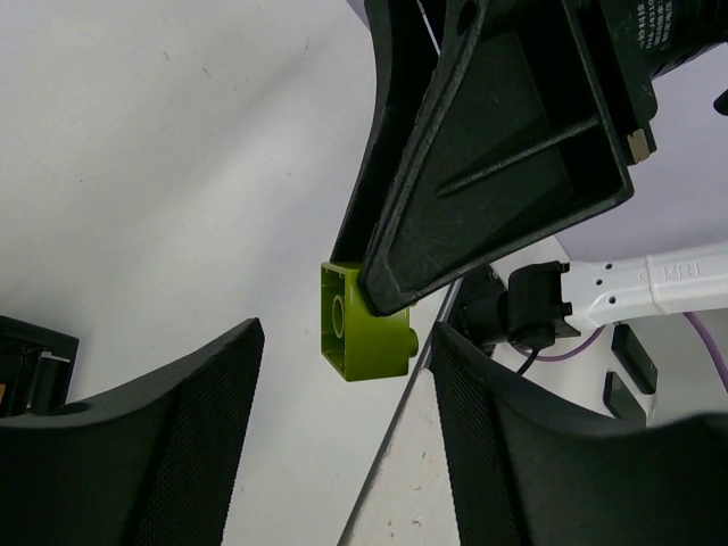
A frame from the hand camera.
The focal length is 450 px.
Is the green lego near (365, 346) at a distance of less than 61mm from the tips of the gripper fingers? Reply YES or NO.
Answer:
YES
